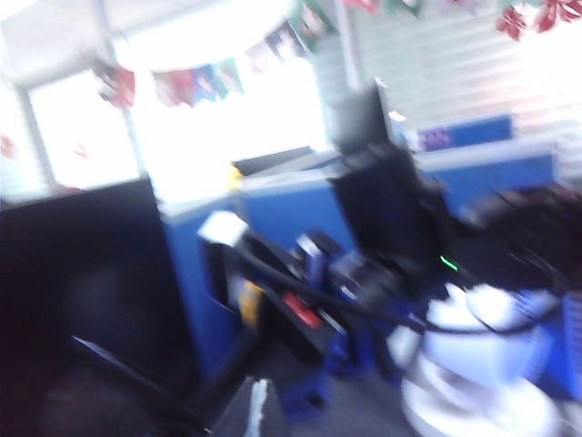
From where the camera sits, does the spot at pixel <225, 35> lie nearer than the spot at pixel <535, 414>?

Nope

How far is it from the spot at pixel <371, 171> over to the spot at pixel <319, 347>, in inches? A rough figure will do.

Roughly 5 inches

How far does the camera sit from the spot at pixel <371, 171>, in inches? A rough figure will do.

Roughly 11 inches

At what distance from the camera does the spot at pixel <319, 347> appear, in inches? A rough figure will do.

Roughly 8 inches

how far away is the spot at pixel <225, 35> from the spot at pixel <89, 367>
Give it in inches. A rough figure will do.

Roughly 95 inches

